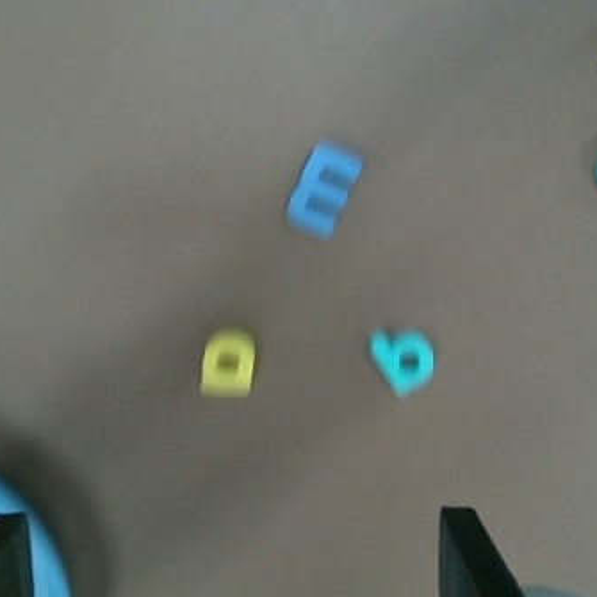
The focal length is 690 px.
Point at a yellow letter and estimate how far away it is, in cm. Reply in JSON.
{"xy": [227, 362], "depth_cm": 33.7}
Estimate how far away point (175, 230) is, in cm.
31.9
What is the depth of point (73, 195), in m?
0.311
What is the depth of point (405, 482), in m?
0.362
